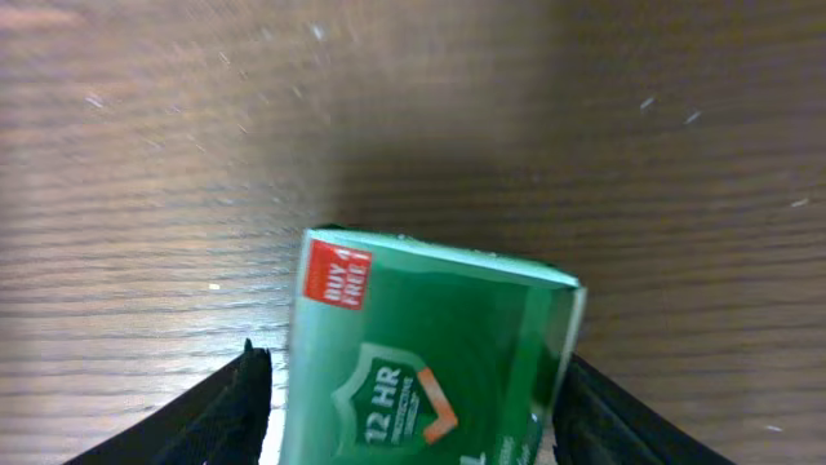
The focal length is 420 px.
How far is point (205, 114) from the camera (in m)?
0.104
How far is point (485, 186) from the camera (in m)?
0.100
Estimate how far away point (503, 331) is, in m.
0.071
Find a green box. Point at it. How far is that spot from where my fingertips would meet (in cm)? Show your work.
Where the fingertips would meet: pixel (408, 384), depth: about 9.5 cm
Green box: pixel (436, 324), depth: about 7.1 cm
Ahead = object depth - fingertip depth = 7.1 - 9.5 = -2.4 cm
Right of the fingertips: about 0.5 cm
Down from the fingertips: about -1.9 cm
Distance = sqrt(ahead^2 + right^2 + down^2) = sqrt((-2.4)^2 + 0.5^2 + (-1.9)^2) = 3.1 cm
